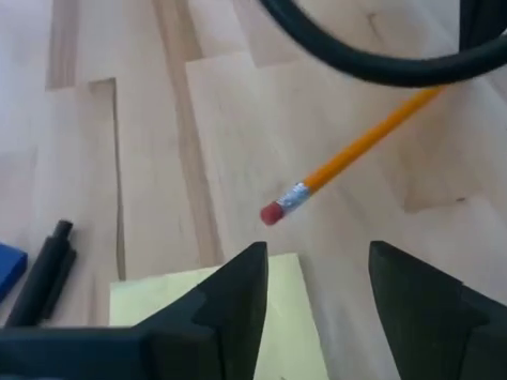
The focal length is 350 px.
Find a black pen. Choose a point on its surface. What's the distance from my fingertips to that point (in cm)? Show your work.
Where the fingertips would meet: pixel (319, 257), depth ~ 11.0 cm
Black pen: pixel (44, 273), depth ~ 14.6 cm
Forward = object depth - fingertip depth = 14.6 - 11.0 = 3.6 cm
Right of the fingertips ~ -11.4 cm
Down from the fingertips ~ 1.4 cm
Straight-line distance = sqrt(forward**2 + right**2 + down**2) = sqrt(3.6**2 + (-11.4)**2 + 1.4**2) = 12.0 cm
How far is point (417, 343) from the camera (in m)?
0.07
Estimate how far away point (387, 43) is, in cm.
23.1
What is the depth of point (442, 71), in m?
0.07
